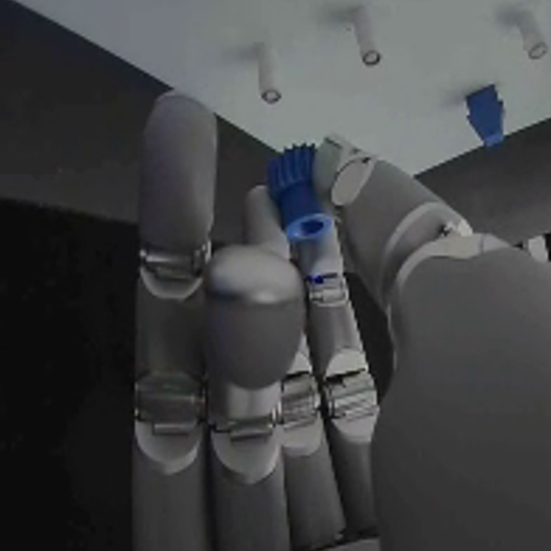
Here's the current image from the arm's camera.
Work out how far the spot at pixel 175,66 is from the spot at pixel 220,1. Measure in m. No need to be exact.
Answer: 0.03 metres
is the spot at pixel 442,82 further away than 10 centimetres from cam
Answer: yes
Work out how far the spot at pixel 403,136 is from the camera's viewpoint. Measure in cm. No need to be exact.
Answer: 22 centimetres
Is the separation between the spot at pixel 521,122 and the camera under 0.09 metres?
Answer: no
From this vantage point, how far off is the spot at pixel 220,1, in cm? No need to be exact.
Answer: 12 centimetres
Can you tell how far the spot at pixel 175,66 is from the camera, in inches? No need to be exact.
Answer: 6 inches
